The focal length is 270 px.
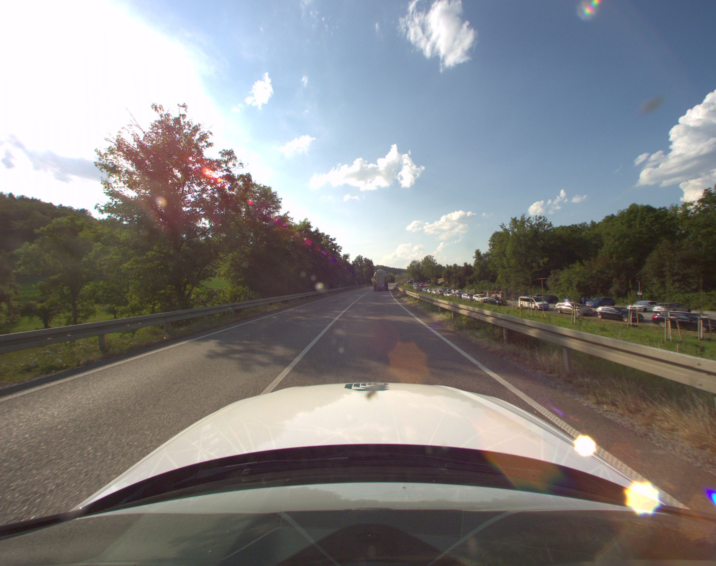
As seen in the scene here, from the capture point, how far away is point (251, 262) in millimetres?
23041

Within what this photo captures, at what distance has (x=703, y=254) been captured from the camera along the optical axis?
38988mm

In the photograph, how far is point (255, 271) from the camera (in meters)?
23.5

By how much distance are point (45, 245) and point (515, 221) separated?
8839 cm

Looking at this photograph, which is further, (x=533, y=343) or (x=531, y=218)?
(x=531, y=218)

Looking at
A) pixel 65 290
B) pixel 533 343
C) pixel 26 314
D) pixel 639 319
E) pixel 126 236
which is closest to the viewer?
pixel 533 343

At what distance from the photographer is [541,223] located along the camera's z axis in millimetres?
64047

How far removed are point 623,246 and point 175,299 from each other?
67.8m

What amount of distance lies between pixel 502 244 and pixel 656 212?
3076 centimetres

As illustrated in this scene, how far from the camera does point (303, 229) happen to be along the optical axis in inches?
1374

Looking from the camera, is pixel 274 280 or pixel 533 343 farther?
pixel 274 280

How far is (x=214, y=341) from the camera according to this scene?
754 cm

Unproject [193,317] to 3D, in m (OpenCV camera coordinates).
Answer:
(-5.97, 1.25, 9.42)

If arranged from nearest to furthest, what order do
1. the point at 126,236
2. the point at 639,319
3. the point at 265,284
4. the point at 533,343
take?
the point at 533,343, the point at 126,236, the point at 265,284, the point at 639,319

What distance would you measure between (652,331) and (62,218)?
241 ft

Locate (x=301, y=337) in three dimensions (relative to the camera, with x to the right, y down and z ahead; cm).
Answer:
(-180, 160, 785)

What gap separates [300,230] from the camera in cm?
3507

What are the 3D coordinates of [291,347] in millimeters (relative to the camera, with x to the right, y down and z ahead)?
(-1726, 1585, 6483)

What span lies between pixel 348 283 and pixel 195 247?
172 ft

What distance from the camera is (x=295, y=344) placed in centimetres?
690

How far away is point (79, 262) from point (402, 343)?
174 feet

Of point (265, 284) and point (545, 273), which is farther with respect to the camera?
point (545, 273)

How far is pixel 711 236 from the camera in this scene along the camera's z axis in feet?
129
